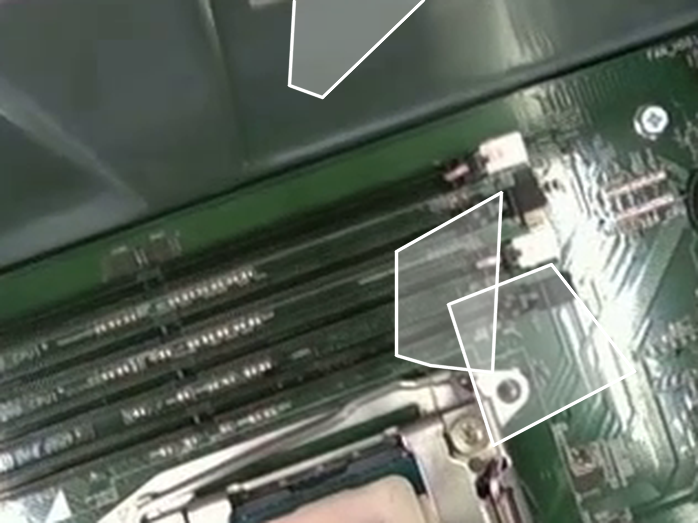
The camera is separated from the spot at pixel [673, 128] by 0.204 meters.
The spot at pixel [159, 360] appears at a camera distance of 0.190 meters.
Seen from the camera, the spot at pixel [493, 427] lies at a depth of 0.191 meters.
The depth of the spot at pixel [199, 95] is 0.121 meters.
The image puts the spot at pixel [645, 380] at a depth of 0.200 meters.
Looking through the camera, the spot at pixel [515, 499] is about 0.191 meters away.
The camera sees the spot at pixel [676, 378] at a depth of 0.201 meters.
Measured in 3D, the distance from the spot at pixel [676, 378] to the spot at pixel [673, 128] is 0.057 meters.
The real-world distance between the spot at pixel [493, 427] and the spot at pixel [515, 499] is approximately 0.017 meters.
